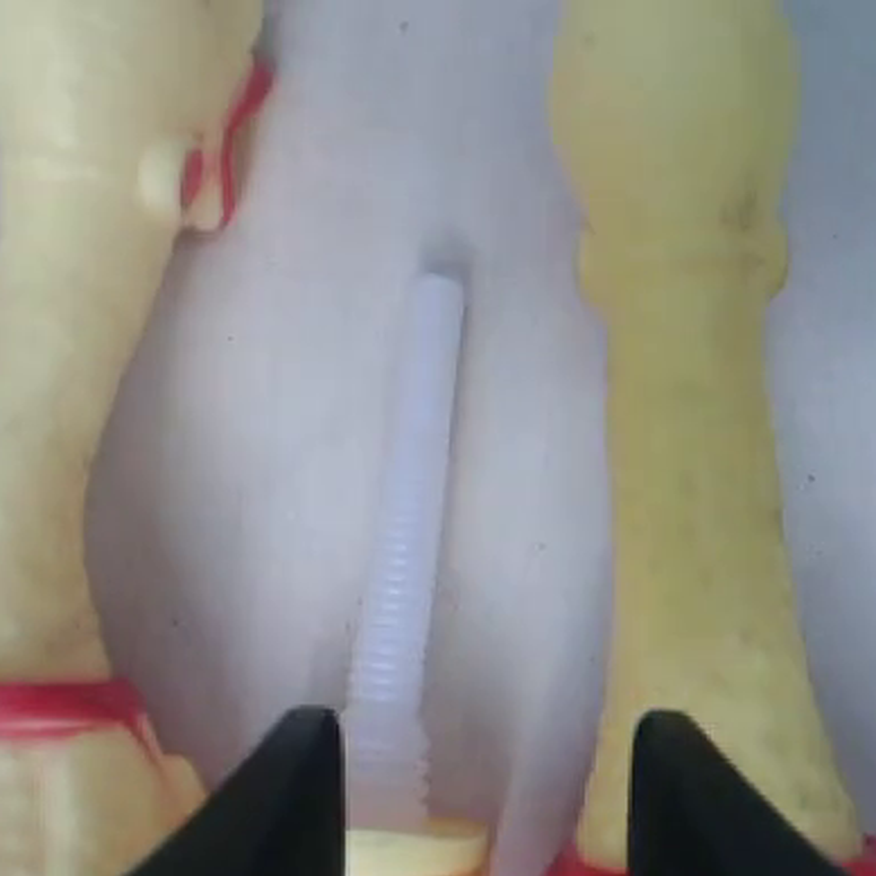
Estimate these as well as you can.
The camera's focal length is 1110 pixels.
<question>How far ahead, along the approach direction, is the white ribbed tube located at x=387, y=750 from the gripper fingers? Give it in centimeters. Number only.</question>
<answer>6.7</answer>
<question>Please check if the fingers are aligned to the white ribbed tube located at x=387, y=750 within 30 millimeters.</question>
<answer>nope</answer>
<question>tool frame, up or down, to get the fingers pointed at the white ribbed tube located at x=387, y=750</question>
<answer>down</answer>
